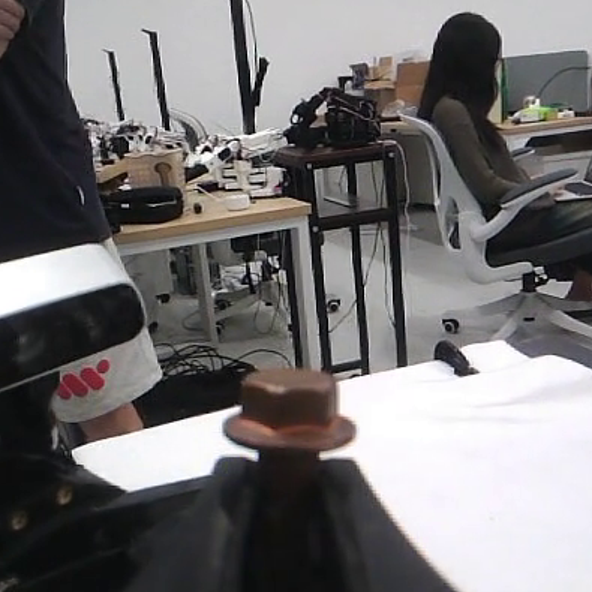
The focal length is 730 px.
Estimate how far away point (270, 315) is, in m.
3.312
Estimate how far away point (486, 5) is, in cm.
454.7
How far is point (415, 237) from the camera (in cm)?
436.5
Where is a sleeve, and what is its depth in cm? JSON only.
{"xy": [453, 120], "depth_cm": 253.6}
